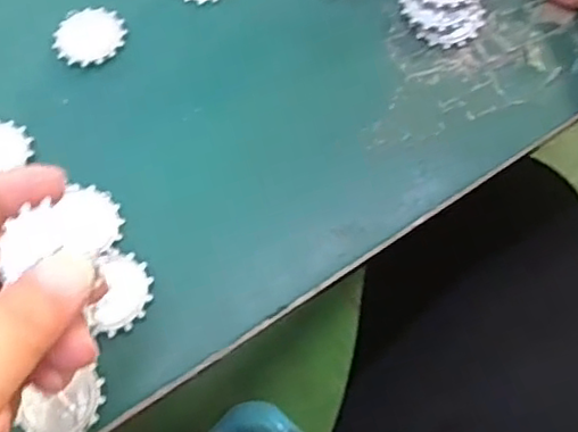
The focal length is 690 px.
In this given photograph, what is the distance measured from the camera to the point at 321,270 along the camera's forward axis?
0.299 m

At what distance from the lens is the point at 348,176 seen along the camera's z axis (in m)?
0.312

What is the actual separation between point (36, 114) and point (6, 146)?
0.068 ft

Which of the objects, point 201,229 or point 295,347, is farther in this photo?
point 295,347

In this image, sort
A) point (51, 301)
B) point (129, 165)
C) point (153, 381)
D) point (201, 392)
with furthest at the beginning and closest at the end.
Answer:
point (201, 392), point (129, 165), point (153, 381), point (51, 301)

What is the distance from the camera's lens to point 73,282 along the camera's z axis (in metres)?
0.199

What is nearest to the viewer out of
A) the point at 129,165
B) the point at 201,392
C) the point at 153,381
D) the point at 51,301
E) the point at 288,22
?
the point at 51,301

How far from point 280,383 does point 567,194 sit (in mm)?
538

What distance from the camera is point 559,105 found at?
33.1 cm

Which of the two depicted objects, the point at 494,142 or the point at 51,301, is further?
the point at 494,142

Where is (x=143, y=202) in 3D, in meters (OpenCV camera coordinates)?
(-0.064, -0.006, 0.300)

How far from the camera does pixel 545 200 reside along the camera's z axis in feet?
1.737

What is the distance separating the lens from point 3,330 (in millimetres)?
182

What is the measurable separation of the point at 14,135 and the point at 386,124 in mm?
171

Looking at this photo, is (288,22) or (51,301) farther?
(288,22)

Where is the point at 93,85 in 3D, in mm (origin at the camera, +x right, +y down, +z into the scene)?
(-93, -62, 316)

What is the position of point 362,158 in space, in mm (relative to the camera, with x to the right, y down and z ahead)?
(33, -26, 314)

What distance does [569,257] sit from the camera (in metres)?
0.518

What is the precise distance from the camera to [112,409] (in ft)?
0.885

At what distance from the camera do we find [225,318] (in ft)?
0.947

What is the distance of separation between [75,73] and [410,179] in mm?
164

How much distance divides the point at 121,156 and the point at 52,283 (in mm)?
121

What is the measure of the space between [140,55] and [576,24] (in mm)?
215
